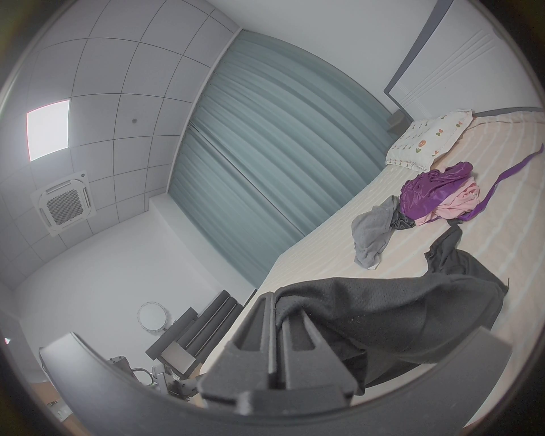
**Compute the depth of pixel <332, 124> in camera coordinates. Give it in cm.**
130.5 cm, roughly.

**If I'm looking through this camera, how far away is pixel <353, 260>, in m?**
Roughly 0.512 m from the viewpoint.

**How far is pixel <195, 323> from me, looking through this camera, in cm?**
Around 178.4 cm.

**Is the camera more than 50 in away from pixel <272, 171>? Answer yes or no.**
Yes.

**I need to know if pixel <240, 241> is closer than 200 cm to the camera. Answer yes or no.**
No.

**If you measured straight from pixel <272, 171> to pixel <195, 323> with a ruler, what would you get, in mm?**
~2468 mm

